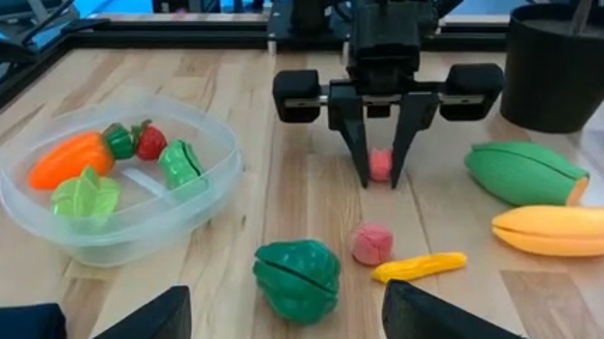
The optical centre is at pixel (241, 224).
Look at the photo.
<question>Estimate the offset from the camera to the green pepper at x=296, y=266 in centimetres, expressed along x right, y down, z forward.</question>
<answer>(3.1, 2.4, 26.2)</answer>
